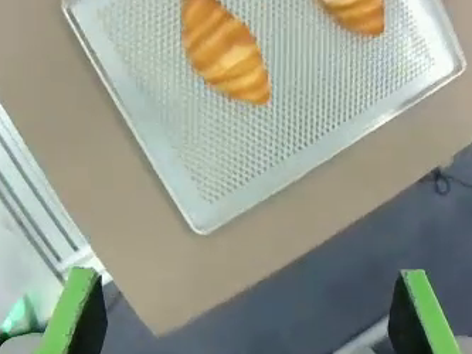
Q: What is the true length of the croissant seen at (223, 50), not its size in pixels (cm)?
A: 13.2 centimeters.
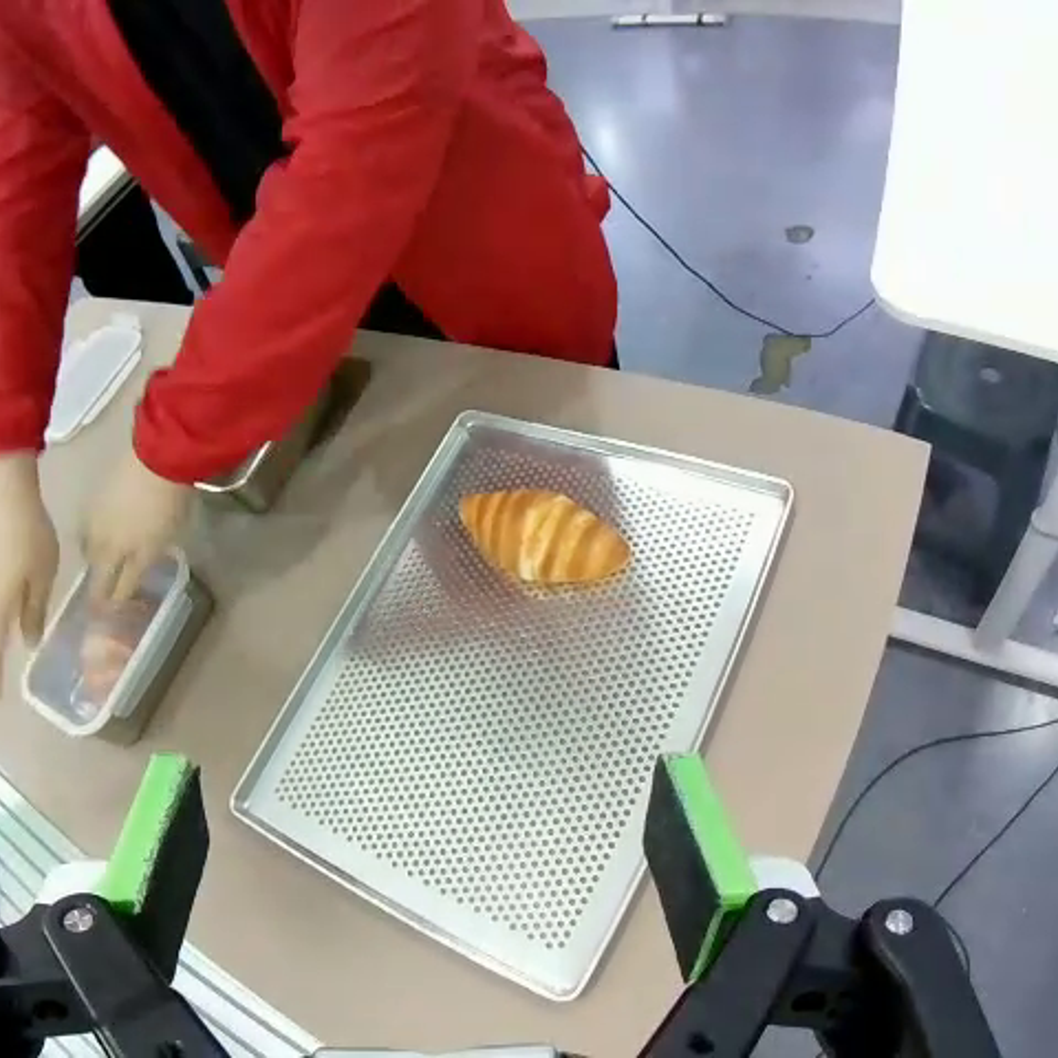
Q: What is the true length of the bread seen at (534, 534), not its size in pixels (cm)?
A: 11.7 centimeters.
